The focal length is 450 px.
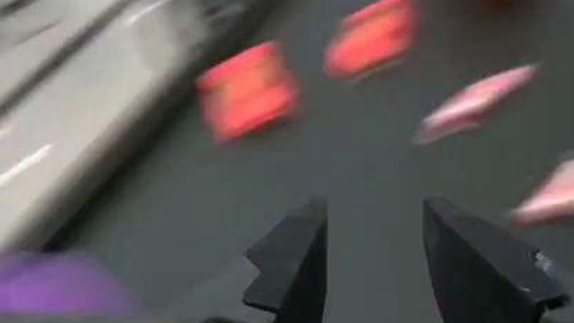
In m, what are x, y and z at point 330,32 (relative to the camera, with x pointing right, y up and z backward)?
(0.039, 0.114, -0.397)

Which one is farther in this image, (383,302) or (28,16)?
(28,16)

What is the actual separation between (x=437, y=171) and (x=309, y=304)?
262 millimetres

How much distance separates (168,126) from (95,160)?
0.186 feet

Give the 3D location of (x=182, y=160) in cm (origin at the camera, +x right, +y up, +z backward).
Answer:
(-7.6, 0.1, -34.5)

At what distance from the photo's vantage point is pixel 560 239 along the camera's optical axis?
0.920ft

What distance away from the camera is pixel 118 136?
0.341m

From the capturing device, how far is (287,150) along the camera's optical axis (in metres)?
0.340

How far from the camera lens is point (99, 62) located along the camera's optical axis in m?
1.583

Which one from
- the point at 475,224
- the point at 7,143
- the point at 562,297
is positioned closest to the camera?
the point at 562,297

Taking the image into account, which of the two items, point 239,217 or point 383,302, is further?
point 239,217

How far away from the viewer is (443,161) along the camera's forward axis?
0.320 metres

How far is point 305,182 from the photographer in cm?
32.5

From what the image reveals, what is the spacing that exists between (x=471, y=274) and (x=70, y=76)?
169.2 cm

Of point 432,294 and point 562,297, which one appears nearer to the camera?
point 562,297

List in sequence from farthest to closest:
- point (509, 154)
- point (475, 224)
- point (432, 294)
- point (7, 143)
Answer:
point (7, 143), point (509, 154), point (432, 294), point (475, 224)

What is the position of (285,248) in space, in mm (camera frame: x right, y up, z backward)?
(0, -15, -78)

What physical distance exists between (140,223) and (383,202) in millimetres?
168

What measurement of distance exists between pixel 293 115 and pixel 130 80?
128.3 cm

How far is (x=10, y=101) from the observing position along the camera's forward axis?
1547mm

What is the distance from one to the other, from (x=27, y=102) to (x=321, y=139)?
1474 millimetres

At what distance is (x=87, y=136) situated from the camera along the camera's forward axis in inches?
55.55

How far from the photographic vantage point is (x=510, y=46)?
0.366m
